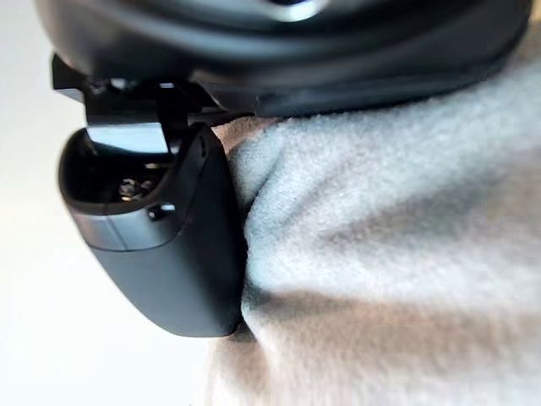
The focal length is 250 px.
Depth of the surface at 177,266 from the viewer? Tell me briefly. Its depth is about 3.0 in.
Estimate how far from the lens the surface at 341,231 is. Tell me briefly. It's 2.6 in away.
In three-dimensional space, how far apart are the surface at 142,117 and the surface at 177,266? Tell me briefly. roughly 1.7 in
What depth would a depth sensor at the camera report for the surface at 290,177? Tell me briefly. About 3.0 in from the camera.
